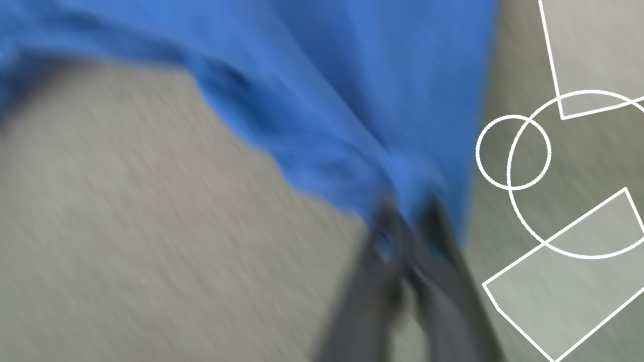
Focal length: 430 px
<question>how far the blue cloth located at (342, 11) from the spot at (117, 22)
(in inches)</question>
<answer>3.0 inches</answer>
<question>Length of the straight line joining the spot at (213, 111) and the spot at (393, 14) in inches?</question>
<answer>2.5 inches</answer>
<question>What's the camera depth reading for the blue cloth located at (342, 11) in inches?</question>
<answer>5.1 inches</answer>
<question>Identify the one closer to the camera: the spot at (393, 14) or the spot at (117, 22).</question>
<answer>the spot at (393, 14)</answer>
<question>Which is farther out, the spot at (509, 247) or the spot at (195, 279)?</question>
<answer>the spot at (195, 279)</answer>
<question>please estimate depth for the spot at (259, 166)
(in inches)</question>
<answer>5.9 inches</answer>
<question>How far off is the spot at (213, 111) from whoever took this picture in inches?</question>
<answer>5.6 inches</answer>
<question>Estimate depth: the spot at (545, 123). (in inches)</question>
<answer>4.2 inches</answer>
